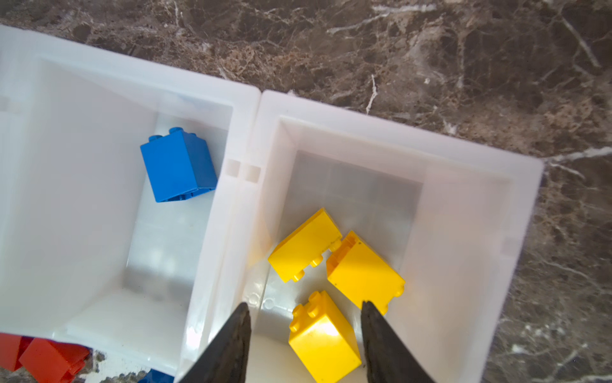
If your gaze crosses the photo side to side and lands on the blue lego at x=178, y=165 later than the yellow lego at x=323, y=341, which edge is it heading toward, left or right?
Left
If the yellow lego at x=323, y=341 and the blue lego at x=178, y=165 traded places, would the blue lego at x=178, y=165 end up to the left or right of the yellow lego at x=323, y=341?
Right
